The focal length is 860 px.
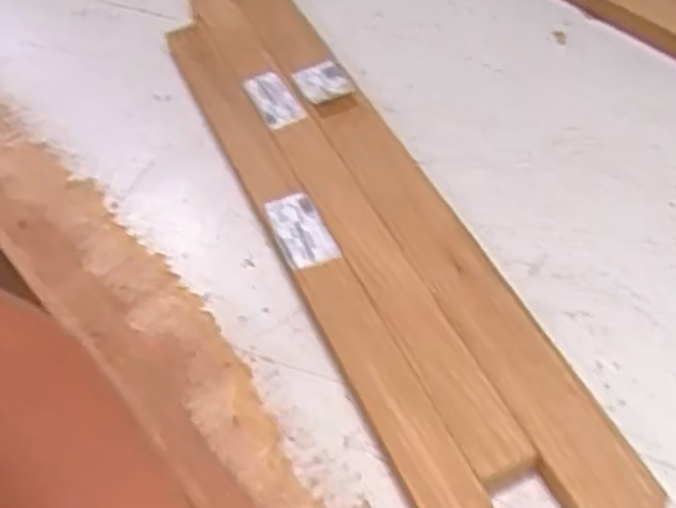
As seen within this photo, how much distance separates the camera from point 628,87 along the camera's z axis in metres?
0.584

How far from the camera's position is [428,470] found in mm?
417

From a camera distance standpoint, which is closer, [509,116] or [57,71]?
[509,116]

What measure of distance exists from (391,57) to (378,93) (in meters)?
0.048

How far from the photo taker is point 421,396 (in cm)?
43.7

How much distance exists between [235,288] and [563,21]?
1.092 feet

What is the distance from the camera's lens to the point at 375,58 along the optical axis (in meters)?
0.631

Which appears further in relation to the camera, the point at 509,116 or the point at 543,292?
the point at 509,116

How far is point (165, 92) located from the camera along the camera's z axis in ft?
2.089

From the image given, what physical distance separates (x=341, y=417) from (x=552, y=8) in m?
0.380

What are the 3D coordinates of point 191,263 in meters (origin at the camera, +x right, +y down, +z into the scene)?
(-0.089, 0.006, 0.528)

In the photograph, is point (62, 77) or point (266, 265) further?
point (62, 77)

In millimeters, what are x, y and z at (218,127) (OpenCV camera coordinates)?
(-82, -88, 600)

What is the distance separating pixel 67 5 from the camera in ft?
2.502

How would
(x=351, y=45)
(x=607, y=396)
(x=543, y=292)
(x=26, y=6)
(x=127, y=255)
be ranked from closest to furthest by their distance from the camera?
(x=607, y=396) → (x=543, y=292) → (x=127, y=255) → (x=351, y=45) → (x=26, y=6)

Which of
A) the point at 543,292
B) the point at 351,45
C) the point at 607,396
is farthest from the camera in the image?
the point at 351,45

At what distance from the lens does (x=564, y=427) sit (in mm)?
412

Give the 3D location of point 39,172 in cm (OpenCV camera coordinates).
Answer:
(-20.9, -5.7, 61.0)

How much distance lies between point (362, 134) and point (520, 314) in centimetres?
17.2

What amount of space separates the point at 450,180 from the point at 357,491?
21.9 cm

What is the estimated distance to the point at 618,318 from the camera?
471 mm

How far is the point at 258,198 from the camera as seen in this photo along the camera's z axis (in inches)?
21.47

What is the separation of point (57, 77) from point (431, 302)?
39.3cm
